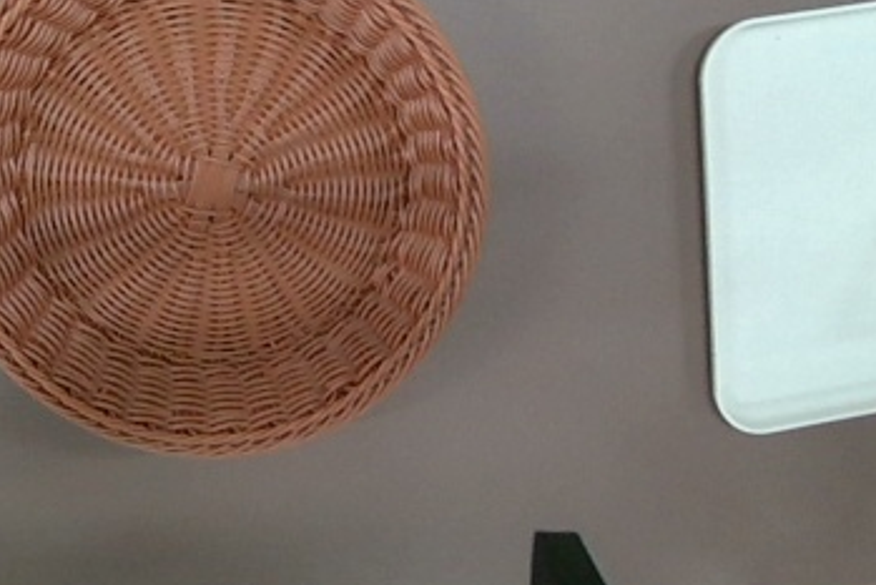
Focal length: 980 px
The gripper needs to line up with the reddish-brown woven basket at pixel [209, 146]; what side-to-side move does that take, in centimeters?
5.1 left
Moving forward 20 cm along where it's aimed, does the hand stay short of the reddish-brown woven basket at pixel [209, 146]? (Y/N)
Y
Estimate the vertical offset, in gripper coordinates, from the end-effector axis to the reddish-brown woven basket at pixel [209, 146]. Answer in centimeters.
3.7 up
